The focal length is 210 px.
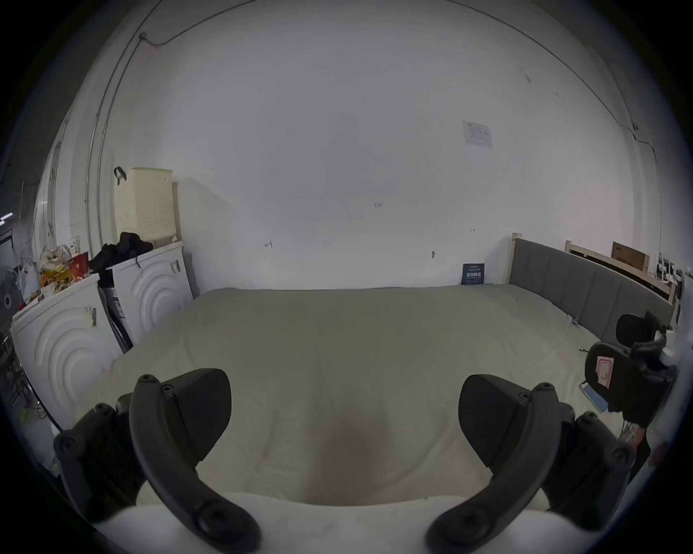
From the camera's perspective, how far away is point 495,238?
3.628 feet

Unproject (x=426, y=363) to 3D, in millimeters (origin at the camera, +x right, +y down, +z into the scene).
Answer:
(234, 253, 540)

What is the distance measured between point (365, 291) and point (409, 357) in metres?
0.577

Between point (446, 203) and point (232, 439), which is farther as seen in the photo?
point (446, 203)

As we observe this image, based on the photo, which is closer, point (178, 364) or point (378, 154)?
point (178, 364)

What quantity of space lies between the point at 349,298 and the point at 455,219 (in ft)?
2.576

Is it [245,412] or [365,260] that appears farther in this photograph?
[365,260]

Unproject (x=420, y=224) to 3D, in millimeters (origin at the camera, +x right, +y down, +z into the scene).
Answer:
(421, -305, 1104)

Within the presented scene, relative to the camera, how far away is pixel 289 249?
115.5cm

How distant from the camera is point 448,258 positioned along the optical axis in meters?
1.160

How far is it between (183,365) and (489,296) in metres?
1.401

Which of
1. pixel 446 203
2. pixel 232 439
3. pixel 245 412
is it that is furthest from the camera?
pixel 446 203

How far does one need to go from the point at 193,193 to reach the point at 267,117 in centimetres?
68.4

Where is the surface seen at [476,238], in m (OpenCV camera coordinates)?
(0.816, -0.249, 1.115)

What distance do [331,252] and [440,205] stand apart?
69.5 centimetres

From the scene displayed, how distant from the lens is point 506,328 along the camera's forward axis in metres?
0.637

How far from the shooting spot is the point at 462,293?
3.327ft

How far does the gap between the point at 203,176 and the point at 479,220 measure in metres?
1.786

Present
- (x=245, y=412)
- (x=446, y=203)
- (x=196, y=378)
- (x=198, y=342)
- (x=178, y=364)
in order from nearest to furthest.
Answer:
(x=196, y=378) < (x=245, y=412) < (x=178, y=364) < (x=198, y=342) < (x=446, y=203)

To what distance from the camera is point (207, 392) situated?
66mm

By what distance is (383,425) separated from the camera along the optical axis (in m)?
0.363

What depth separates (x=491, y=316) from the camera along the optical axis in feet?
2.434

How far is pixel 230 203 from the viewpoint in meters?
1.066
